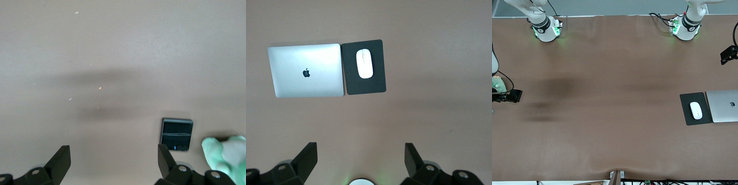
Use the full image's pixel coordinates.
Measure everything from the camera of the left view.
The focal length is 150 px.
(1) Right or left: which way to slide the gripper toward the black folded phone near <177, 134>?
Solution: right
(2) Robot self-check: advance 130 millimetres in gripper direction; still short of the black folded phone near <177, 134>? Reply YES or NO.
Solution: YES
